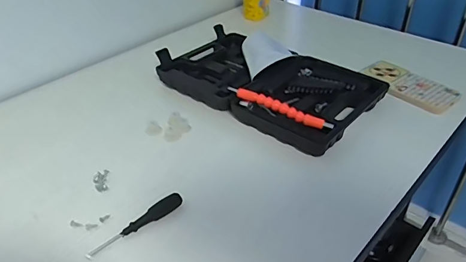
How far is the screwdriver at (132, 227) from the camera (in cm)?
44.6
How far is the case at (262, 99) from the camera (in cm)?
67.4
